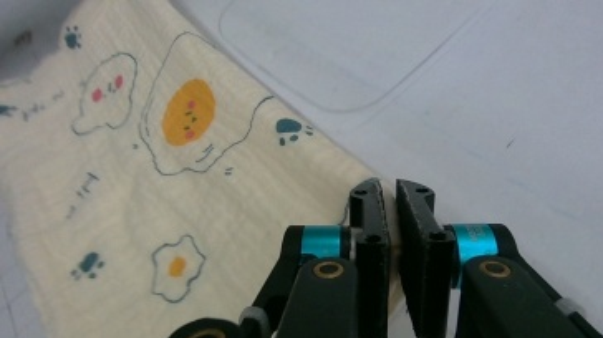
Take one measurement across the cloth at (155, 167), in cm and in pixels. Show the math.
Physical size ≈ 15.0 cm
Edges: (33, 290), (247, 76)
Size in the image = √((247 − 33)² + (290 − 76)²) = 303 px
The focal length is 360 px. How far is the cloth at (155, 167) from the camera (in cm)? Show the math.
Distance from the camera = focal length × physical size / size in the image = 360 × 15.0 / 303 = 17.8 cm
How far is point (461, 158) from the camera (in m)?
0.148
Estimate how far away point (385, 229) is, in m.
0.083
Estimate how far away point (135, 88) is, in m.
0.221
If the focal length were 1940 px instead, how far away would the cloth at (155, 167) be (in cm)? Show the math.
Distance from the camera = focal length × physical size / size in the image = 1940 × 15.0 / 303 = 96.0 cm
